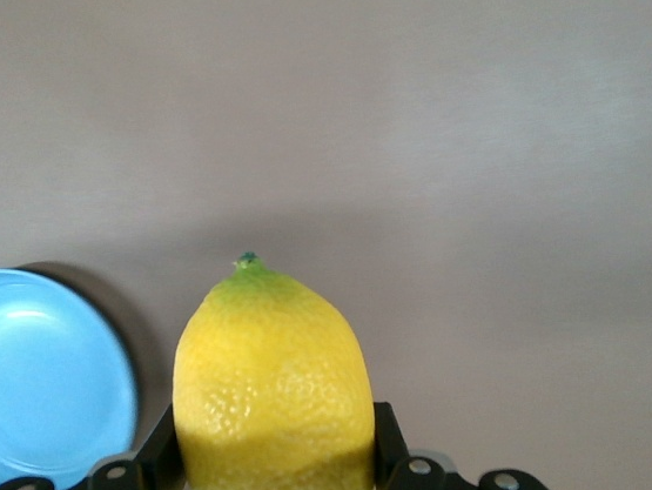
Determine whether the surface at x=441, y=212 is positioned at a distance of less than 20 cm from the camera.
No
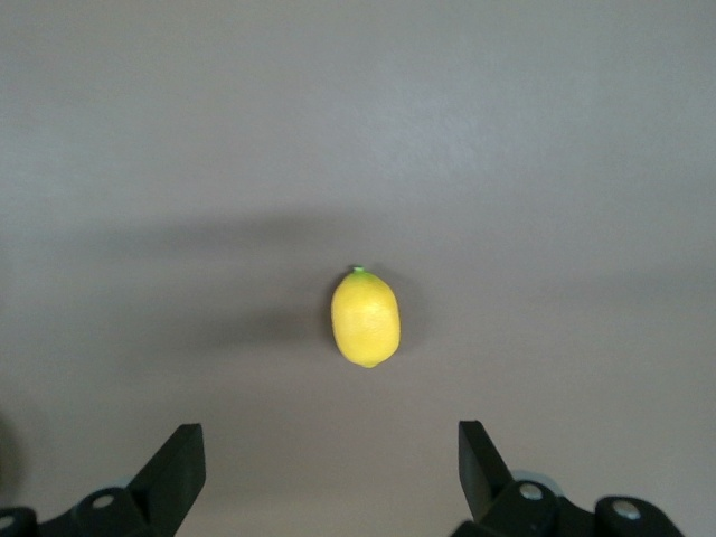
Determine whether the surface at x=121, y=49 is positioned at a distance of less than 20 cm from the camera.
No
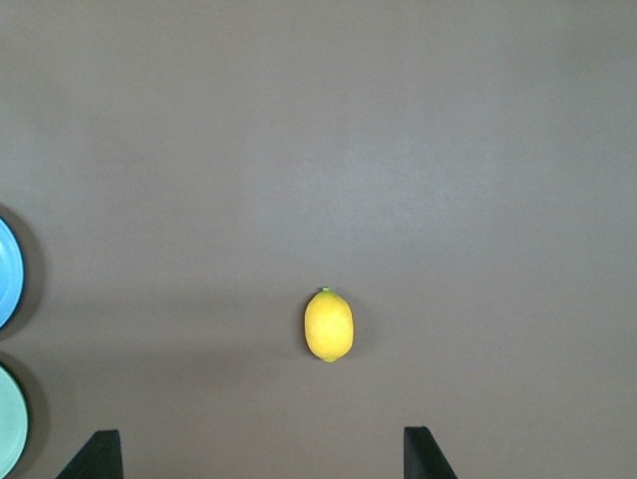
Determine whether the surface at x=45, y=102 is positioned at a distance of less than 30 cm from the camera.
No
